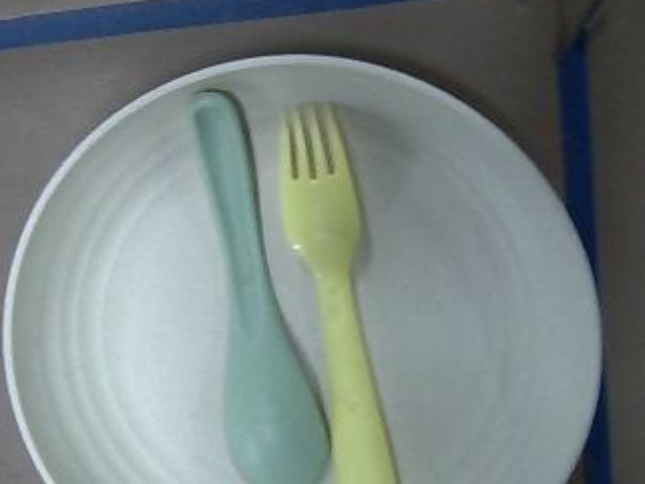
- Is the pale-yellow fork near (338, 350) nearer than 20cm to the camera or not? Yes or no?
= no
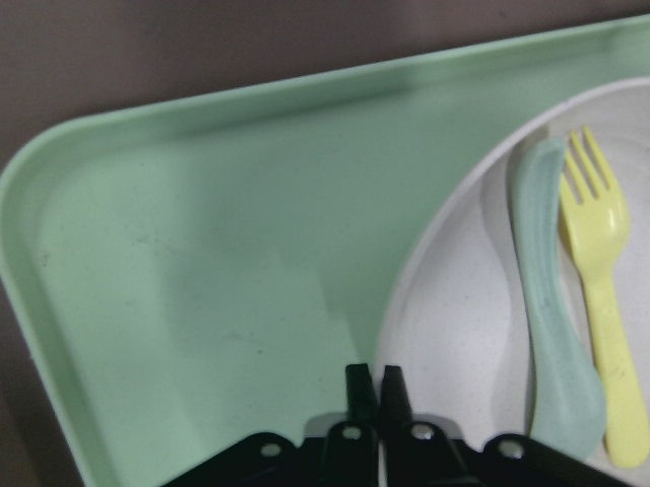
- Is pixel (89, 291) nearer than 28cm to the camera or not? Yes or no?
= yes
